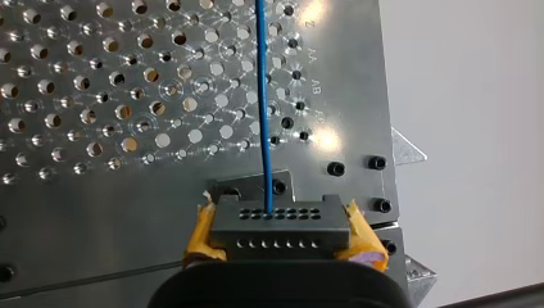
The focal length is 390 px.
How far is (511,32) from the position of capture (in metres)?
0.30

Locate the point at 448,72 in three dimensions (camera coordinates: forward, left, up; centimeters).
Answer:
(29.2, -13.1, 6.9)

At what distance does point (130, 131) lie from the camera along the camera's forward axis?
0.24m

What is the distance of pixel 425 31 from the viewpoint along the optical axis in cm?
28.4

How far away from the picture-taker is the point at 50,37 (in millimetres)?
225

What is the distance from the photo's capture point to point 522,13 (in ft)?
0.98

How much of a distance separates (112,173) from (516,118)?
0.31m

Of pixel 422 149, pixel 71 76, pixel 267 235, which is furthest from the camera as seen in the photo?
pixel 422 149

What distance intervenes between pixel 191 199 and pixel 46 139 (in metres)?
0.09

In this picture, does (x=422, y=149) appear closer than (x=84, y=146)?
No

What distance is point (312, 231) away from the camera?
0.11 metres

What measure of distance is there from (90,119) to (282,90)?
0.392ft

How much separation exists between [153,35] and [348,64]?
0.12 meters

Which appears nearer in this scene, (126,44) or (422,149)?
(126,44)

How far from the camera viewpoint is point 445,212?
0.32m

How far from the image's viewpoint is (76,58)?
22.8 cm

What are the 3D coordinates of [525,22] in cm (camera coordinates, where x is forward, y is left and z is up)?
(30.0, -19.6, 11.1)

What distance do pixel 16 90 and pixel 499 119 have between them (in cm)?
34.1

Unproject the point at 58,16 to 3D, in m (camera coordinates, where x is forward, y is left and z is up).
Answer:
(0.225, 0.125, 0.086)

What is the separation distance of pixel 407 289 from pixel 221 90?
0.19 meters

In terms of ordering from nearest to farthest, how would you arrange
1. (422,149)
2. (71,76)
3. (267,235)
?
(267,235) → (71,76) → (422,149)

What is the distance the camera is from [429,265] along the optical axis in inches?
12.76

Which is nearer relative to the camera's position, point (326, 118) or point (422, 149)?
point (326, 118)
